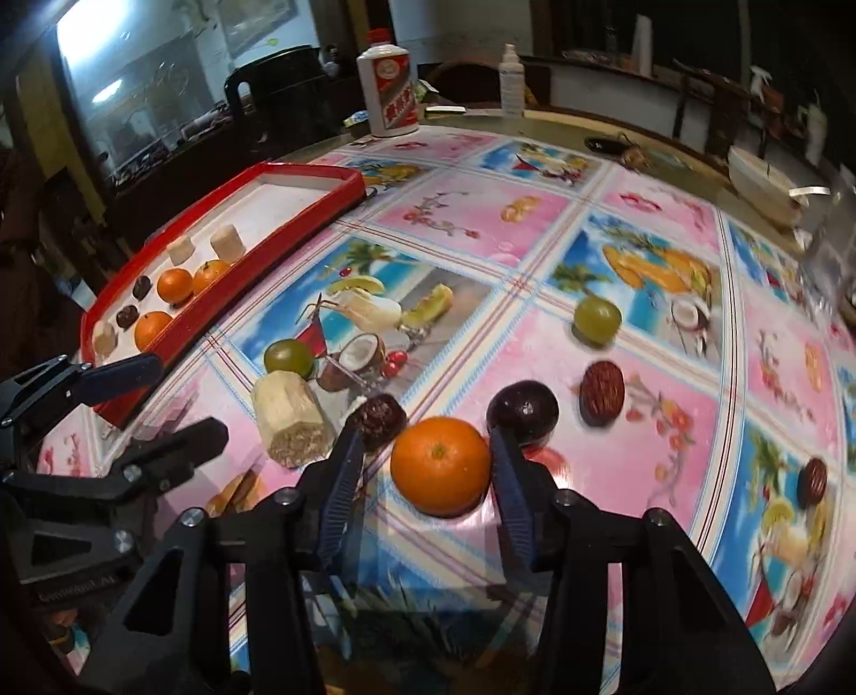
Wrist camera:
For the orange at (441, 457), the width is 3.5 centimetres.
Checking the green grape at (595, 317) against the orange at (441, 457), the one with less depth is the orange.
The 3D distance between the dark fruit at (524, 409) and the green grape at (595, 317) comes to 6.9 centimetres.
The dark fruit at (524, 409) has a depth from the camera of 11.8 centimetres.
